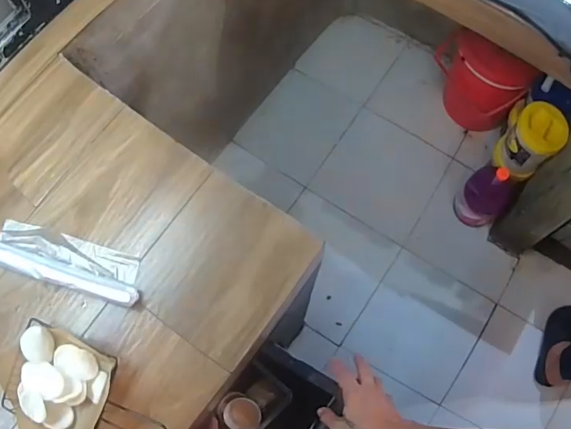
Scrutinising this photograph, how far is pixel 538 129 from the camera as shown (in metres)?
1.269

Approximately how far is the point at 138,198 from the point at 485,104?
126.7cm

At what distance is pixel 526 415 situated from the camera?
1394 mm

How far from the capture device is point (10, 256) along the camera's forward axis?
650 mm

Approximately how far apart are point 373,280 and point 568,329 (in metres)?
0.742

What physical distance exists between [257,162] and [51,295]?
110.0 centimetres

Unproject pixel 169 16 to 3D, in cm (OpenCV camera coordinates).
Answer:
(-27.8, -45.9, 104.7)

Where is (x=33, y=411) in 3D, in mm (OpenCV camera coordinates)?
(-351, 289, 576)

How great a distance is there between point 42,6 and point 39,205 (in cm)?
40.9

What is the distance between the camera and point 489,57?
1.347m

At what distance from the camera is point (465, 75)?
1488 millimetres

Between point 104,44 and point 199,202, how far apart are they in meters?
0.458

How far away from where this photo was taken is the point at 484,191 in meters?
1.466

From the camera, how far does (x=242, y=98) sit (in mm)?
1627

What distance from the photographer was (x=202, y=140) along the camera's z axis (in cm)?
155.7

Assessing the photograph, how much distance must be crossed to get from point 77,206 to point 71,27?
1.236 ft

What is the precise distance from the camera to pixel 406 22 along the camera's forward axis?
1817 millimetres

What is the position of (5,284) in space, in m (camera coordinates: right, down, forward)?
(-0.443, 0.125, 0.672)
